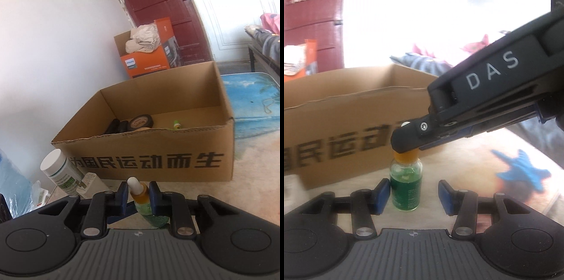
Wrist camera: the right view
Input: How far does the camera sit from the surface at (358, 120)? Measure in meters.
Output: The surface at (358, 120) sits about 0.179 meters away.
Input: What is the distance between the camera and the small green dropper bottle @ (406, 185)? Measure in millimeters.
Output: Estimated at 123 millimeters.
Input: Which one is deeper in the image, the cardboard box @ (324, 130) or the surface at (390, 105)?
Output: The surface at (390, 105) is more distant.
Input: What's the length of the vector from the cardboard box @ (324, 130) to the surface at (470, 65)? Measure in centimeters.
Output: Straight line: 16.3 centimeters.
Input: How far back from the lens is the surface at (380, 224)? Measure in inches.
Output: Depth: 6.2 inches.
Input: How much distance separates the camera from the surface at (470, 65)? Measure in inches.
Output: Roughly 2.5 inches from the viewpoint.
